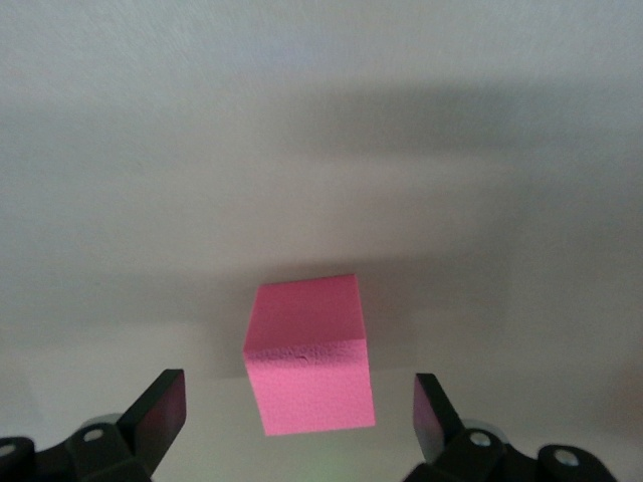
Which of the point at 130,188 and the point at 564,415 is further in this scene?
the point at 564,415

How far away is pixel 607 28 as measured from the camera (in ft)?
0.59

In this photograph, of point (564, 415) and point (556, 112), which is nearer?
point (556, 112)

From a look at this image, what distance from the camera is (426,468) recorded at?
8.6cm

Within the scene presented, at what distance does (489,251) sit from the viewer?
8.95 inches

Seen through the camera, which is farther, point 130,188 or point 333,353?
point 130,188

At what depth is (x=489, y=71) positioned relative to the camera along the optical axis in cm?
18.6

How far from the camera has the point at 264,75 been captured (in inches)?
7.24

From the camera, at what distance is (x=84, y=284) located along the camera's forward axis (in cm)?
23.0

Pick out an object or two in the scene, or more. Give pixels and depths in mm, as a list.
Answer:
- loose hot-pink foam cube (308, 352): 183 mm

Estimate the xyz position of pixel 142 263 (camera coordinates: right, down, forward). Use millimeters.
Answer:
(-106, 11, 225)

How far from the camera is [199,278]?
0.23 meters

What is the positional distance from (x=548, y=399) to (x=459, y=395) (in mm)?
67

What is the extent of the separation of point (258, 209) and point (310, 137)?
0.05 m

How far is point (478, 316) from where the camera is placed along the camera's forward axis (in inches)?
9.73

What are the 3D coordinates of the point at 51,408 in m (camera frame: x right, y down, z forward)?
(-0.192, 0.114, 0.271)

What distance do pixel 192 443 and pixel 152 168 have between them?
209 millimetres

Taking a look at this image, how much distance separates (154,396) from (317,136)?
136 millimetres
